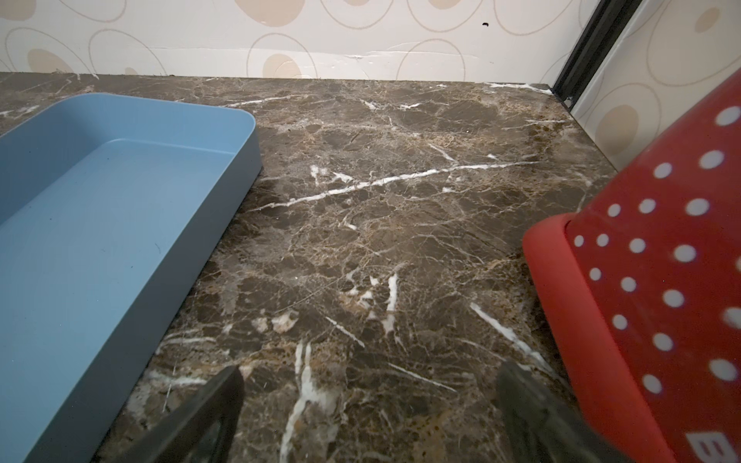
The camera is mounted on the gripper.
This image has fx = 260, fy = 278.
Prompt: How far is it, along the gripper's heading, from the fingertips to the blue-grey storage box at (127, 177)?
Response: Roughly 6.5 in ahead of the tips.

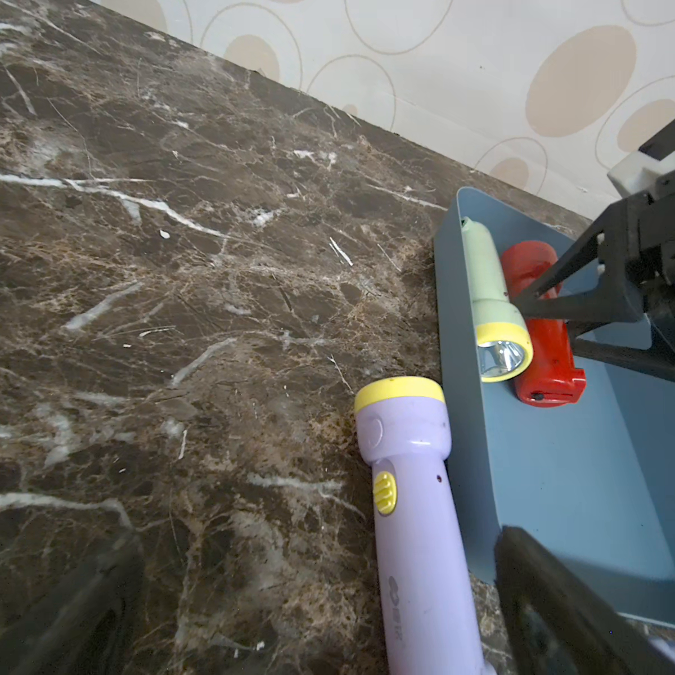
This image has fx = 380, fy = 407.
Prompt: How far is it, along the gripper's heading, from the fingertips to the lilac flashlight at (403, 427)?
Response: Roughly 2.9 in ahead of the tips.

